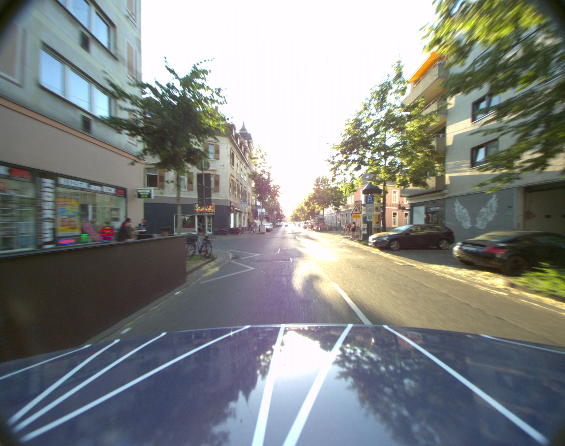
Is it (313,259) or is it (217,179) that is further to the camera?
(217,179)

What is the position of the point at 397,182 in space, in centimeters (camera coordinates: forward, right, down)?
(1217, 697, -263)

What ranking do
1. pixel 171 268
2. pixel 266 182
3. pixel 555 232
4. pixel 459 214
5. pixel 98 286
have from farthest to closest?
1. pixel 266 182
2. pixel 459 214
3. pixel 555 232
4. pixel 171 268
5. pixel 98 286

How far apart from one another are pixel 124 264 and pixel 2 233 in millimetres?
4773

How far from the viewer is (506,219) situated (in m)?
11.0

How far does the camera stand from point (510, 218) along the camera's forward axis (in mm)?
10787

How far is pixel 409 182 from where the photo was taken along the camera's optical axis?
39.9 ft

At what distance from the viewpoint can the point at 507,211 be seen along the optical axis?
431 inches

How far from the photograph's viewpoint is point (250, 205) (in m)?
39.3

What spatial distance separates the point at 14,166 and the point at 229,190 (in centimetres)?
1959

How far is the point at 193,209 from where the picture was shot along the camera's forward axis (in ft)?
73.5

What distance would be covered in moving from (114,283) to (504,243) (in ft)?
33.0

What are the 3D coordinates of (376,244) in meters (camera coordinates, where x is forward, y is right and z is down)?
(11.51, 5.40, 1.13)

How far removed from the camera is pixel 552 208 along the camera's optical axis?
1073 centimetres

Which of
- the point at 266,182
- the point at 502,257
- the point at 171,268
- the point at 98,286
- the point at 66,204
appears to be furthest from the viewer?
the point at 266,182

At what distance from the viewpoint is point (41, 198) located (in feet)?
18.7

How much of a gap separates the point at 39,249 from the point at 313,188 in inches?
1416

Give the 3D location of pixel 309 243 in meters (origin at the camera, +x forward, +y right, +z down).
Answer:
(15.80, 2.04, 1.46)

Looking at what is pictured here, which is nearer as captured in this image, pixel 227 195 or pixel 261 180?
pixel 227 195

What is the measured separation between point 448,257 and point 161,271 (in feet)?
38.8

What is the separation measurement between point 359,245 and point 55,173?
50.2 feet

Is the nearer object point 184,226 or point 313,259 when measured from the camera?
point 313,259

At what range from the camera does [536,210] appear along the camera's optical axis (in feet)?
35.3
